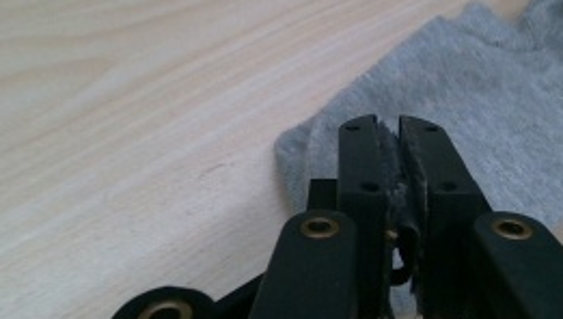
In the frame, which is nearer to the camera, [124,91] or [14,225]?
[14,225]

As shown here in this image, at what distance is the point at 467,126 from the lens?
6.34 inches

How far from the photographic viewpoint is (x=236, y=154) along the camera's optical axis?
0.16 metres

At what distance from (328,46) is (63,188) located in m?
0.10

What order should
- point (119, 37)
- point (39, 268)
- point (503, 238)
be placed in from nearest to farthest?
point (503, 238) → point (39, 268) → point (119, 37)

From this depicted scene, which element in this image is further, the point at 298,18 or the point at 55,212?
the point at 298,18

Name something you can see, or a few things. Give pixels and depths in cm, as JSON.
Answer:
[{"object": "sock", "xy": [512, 95], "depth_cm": 16.8}]

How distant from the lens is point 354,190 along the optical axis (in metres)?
0.08

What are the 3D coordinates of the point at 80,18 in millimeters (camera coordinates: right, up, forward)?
(-76, 55, 189)

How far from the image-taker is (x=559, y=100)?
0.17 m

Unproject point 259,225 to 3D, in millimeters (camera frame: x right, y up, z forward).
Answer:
(-6, -20, 147)

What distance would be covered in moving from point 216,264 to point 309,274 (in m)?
0.08

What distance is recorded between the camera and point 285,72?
178mm

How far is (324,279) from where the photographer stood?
0.200 feet

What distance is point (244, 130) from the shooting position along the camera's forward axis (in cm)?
16.4

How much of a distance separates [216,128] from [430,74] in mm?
80

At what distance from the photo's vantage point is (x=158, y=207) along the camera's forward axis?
149 mm

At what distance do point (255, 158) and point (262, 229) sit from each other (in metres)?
0.03
